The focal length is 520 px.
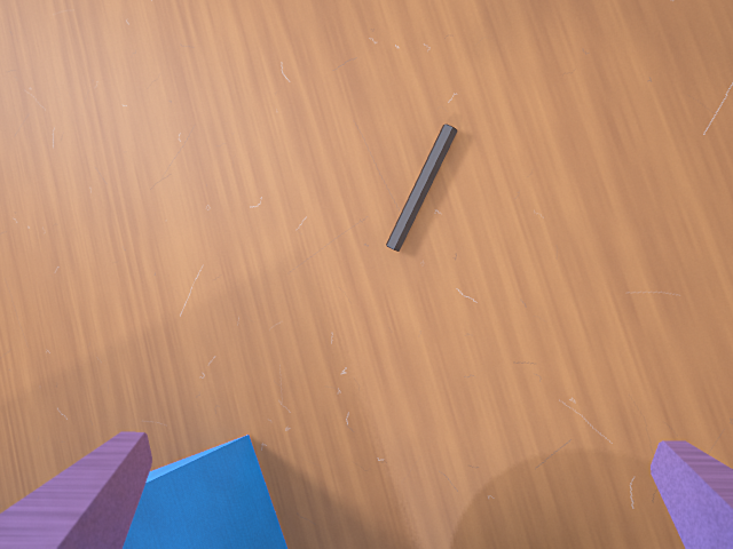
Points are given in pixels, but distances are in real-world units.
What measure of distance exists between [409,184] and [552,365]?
0.086 m

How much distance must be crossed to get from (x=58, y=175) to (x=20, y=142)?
0.037m

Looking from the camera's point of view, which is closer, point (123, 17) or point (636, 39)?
point (636, 39)

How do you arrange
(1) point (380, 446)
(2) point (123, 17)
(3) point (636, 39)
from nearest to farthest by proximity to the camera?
(3) point (636, 39) → (1) point (380, 446) → (2) point (123, 17)

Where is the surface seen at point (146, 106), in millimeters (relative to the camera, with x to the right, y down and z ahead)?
(-109, -83, 255)

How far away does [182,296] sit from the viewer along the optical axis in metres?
0.244

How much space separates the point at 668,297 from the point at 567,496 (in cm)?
7.7

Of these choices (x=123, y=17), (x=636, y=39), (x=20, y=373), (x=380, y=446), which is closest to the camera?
(x=636, y=39)

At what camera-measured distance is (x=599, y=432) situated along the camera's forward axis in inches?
7.01

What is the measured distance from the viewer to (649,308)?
0.173m

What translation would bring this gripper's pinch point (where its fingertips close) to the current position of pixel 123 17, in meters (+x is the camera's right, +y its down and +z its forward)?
(-0.131, -0.166, 0.155)

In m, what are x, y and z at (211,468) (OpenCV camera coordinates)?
(-0.061, 0.076, 0.202)

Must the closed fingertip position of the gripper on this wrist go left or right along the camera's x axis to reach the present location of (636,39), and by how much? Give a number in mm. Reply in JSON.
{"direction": "right", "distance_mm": 84}

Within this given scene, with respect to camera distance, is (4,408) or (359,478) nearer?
(359,478)

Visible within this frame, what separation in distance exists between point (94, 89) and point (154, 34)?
45mm

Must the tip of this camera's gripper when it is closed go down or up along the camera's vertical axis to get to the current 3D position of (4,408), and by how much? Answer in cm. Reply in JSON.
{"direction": "down", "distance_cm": 3.9}

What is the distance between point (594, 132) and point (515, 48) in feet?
0.141

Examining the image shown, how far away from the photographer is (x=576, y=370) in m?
0.181

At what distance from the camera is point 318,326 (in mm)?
218

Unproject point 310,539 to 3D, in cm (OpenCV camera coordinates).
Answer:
(-2.3, 11.2, 21.8)

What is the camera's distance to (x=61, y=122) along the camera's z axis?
0.276 metres

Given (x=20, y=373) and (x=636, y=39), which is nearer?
(x=636, y=39)

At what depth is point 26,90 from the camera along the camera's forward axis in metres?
0.286

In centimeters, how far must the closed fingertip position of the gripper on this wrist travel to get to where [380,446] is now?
10.6

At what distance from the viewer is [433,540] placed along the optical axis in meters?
0.199

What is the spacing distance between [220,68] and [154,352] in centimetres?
13.9

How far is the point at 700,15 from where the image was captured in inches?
6.65
